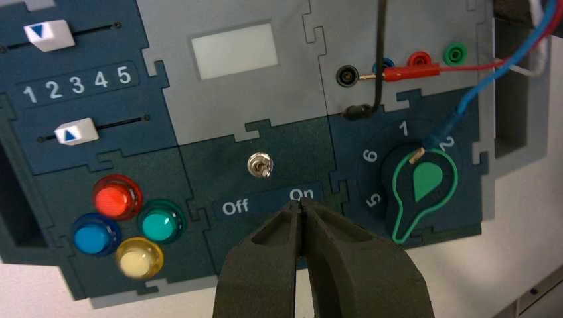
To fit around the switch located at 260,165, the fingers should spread 1.7 centimeters.
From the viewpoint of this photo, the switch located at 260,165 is 19.4 centimeters away.
